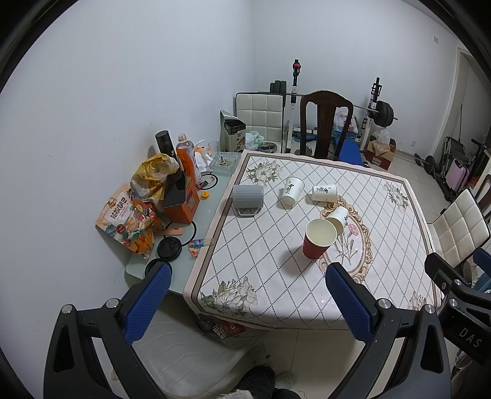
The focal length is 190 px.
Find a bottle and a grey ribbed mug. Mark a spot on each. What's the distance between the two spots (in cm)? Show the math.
Bottle: at (184, 150), depth: about 63.7 cm
Grey ribbed mug: at (246, 195), depth: about 62.0 cm
Gap in the image plane: about 28.0 cm
Depth gap = 63.7 - 62.0 = 1.7 cm
Straight-line distance = sqrt(gap in the image plane^2 + depth gap^2) = sqrt(28.0^2 + 1.7^2) = 28.1 cm
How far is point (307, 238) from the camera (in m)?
0.46
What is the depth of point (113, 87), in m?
0.37
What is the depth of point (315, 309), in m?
0.43
